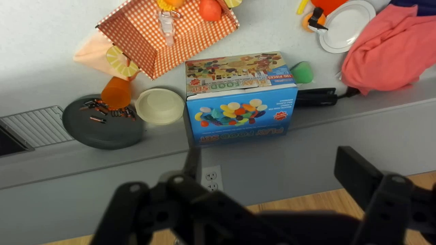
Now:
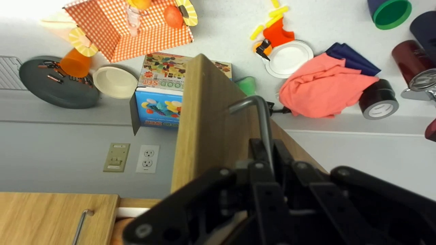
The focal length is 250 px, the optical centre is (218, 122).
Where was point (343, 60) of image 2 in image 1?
[415, 6]
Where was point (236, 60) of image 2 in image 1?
[284, 45]
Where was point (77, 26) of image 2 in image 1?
[113, 44]
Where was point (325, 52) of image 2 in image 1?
[389, 3]
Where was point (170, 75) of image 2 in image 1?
[218, 77]
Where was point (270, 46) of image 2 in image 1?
[323, 15]
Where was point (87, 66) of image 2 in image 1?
[129, 93]
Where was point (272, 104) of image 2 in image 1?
[333, 89]
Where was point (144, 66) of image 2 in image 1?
[188, 75]
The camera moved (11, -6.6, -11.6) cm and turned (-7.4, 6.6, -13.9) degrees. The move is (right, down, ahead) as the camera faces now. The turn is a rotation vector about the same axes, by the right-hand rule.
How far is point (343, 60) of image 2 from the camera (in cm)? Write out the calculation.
Same point in image 1: (415, 6)
Lens distortion: small
Without the rotation = (415, 6) rotated by (7.4, -6.6, 13.9) degrees = (406, 24)
Parallax in x = 406 - 343 = 63 px
Pixels from centre = 406 - 218 = 188 px
Depth = (focal length * move right - pixels from centre * move ahead) / parallax = (250 * 11 - 188 * (-11.6)) / 63 = (2750 - (-2180.8)) / 63 = 4930.8 / 63 = 78.3 cm
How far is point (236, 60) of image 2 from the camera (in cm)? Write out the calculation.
Same point in image 1: (284, 45)
Lens distortion: small
Without the rotation = (284, 45) rotated by (7.4, -6.6, 13.9) degrees = (277, 26)
Parallax in x = 277 - 236 = 41 px
Pixels from centre = 277 - 218 = 59 px
Depth = (focal length * move right - pixels from centre * move ahead) / parallax = (250 * 11 - 59 * (-11.6)) / 41 = (2750 - (-684.4)) / 41 = 3434.4 / 41 = 83.8 cm
